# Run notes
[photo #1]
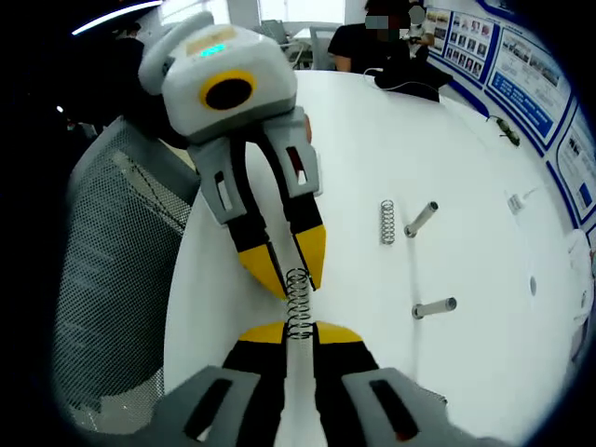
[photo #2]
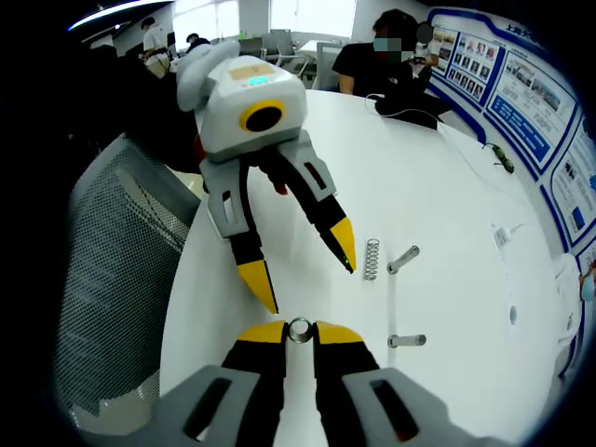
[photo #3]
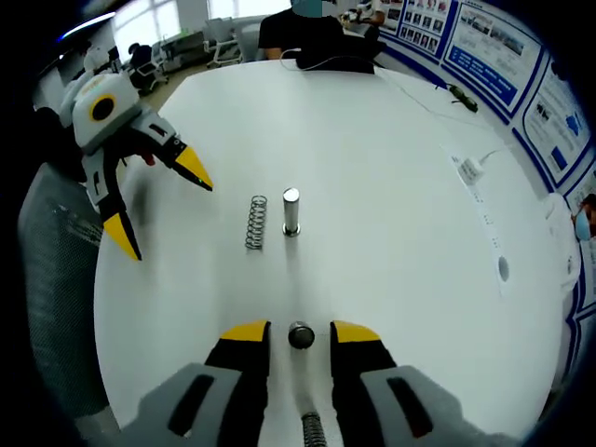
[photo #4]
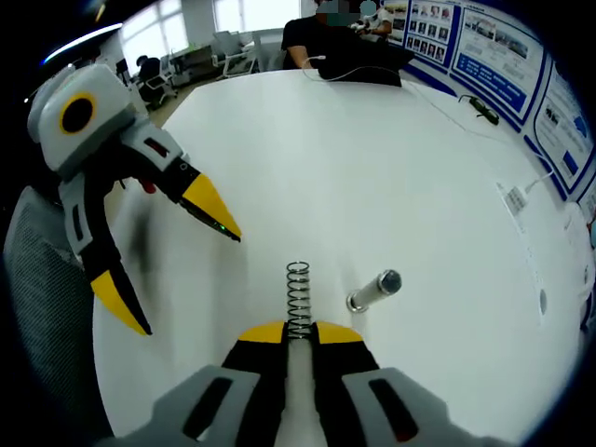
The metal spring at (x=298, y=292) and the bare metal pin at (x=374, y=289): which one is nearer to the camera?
The bare metal pin
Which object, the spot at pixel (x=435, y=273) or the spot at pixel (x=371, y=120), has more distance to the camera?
The spot at pixel (x=371, y=120)
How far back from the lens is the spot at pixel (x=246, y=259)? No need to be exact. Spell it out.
Six inches
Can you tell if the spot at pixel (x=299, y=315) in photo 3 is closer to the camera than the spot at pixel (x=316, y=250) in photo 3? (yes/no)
Yes
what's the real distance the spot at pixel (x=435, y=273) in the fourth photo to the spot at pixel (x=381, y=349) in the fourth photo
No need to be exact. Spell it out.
Three inches
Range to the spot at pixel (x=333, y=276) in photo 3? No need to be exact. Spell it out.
Seven inches
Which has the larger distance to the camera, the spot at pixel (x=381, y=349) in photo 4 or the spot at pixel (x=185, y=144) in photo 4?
The spot at pixel (x=185, y=144) in photo 4
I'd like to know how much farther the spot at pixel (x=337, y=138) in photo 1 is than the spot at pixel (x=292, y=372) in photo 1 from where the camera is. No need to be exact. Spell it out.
Six inches
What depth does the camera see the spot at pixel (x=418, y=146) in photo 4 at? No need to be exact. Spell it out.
Nine inches
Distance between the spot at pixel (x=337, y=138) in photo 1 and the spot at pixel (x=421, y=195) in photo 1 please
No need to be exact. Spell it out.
Six inches
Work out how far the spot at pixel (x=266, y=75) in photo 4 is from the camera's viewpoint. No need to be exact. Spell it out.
Fifteen inches
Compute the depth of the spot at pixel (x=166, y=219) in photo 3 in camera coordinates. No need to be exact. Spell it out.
Seven inches
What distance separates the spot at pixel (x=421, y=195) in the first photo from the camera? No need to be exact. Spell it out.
Nine inches
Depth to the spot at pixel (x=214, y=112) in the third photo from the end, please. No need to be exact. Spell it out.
Three inches
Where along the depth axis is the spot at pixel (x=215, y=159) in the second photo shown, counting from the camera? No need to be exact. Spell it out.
Five inches
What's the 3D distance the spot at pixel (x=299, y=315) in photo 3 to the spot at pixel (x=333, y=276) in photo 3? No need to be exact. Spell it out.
Two inches
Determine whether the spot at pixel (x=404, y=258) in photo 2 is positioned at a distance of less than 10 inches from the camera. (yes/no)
Yes
